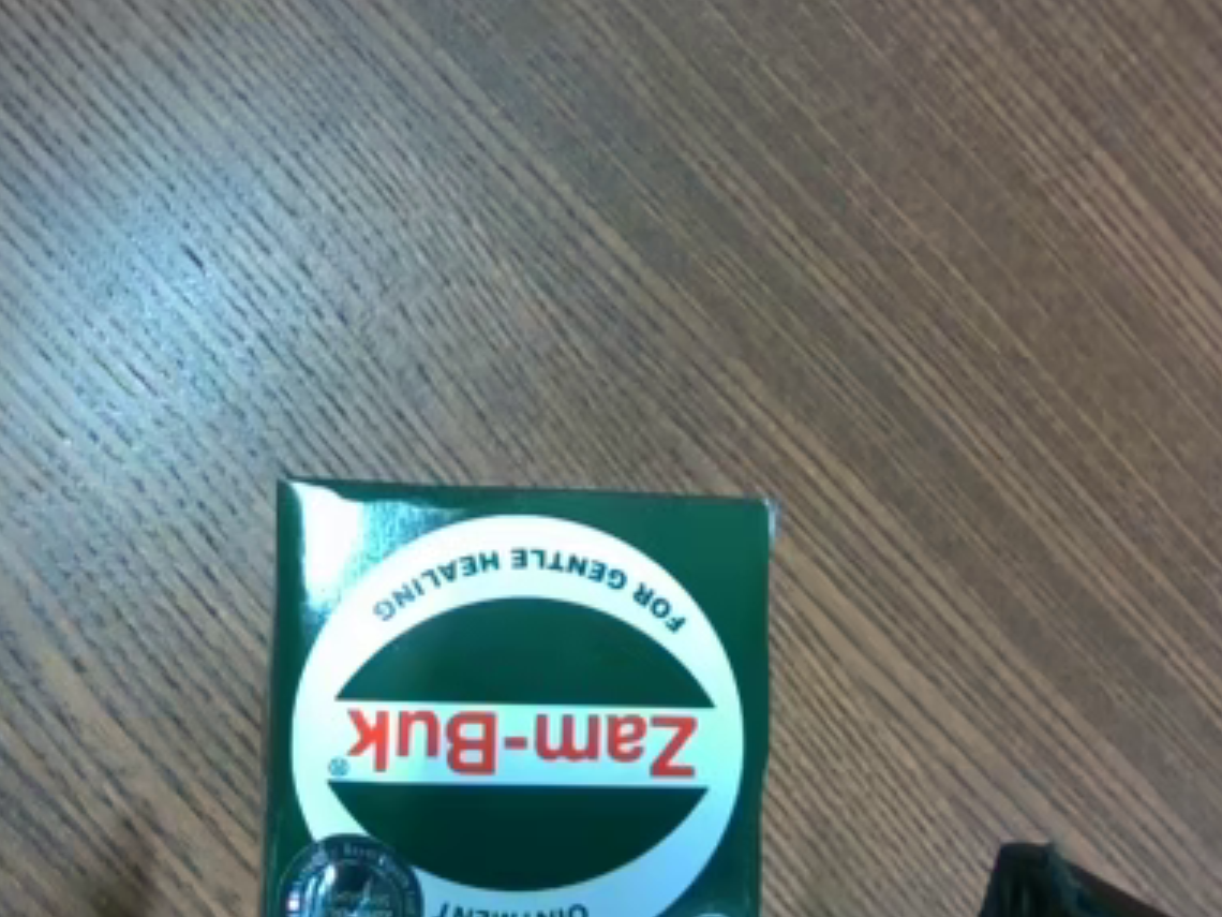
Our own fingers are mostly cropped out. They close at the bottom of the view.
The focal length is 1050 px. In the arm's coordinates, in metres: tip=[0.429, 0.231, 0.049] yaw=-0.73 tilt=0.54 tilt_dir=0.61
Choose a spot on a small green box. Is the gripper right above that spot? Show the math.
Small green box: pixel (525, 667)
Spot straight below the gripper: (443, 816)
Error right in the picture ≈ 0.010 m
Error up in the picture ≈ 0.019 m
Picture right, in the arm's axes = (cos(yaw), sin(yaw)) = (cos(-0.73), sin(-0.73)) = (0.745, -0.667)
Picture up, in the arm's axes = (-sin(yaw), cos(yaw)) = (0.667, 0.745)
Move = error right × picture right + error up × picture up = 0.010 × (0.745, -0.667) + 0.019 × (0.667, 0.745) = (0.020, 0.007) m
Goal = tip + move = (0.429, 0.231) + (0.020, 0.007) = (0.449, 0.238) m
Distance to move = √(0.020² + 0.007²) = 0.021 m
Lined up (within 0.02 m)? 0.021 ≥ 0.02, so no
